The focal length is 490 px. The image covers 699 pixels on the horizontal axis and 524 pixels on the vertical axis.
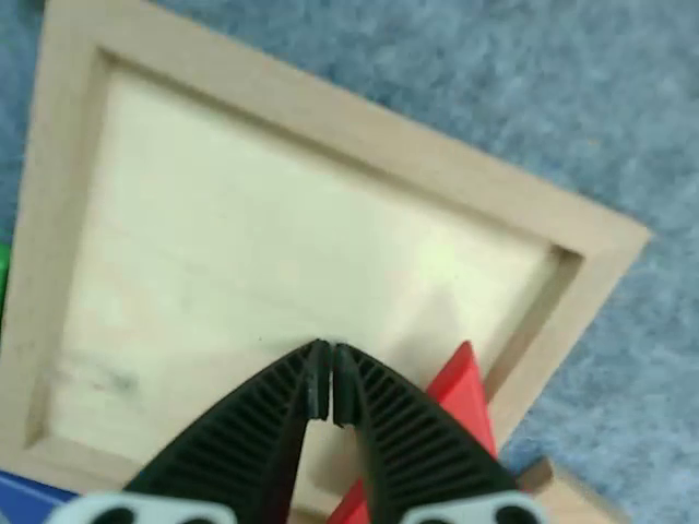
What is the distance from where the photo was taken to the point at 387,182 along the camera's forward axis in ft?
0.34

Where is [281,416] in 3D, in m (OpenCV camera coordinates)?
(-0.016, 0.030, 0.095)

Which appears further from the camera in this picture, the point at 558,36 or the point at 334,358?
the point at 334,358

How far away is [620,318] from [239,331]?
9.0 cm

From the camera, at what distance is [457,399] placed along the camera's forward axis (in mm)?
110

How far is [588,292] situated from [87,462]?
0.13 meters

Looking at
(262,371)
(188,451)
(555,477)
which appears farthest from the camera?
(555,477)

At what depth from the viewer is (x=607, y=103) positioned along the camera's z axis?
0.320 ft

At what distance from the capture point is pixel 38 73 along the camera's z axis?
9.1cm

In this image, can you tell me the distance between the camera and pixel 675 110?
9.8cm

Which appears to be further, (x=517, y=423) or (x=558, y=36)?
(x=517, y=423)

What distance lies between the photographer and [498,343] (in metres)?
0.12

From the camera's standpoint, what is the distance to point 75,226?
10.6 centimetres

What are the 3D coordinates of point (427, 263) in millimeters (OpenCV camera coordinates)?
(15, 0, 110)

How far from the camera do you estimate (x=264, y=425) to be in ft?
0.30

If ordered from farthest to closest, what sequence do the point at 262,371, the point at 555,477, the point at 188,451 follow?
1. the point at 555,477
2. the point at 262,371
3. the point at 188,451

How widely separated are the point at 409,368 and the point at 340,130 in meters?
0.06

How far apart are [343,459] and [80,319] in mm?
76

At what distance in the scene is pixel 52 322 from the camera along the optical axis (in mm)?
113

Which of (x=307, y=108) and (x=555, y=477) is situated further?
(x=555, y=477)

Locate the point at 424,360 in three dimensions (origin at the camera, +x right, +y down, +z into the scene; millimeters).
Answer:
(15, 24, 120)

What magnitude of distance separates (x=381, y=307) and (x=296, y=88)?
52 mm
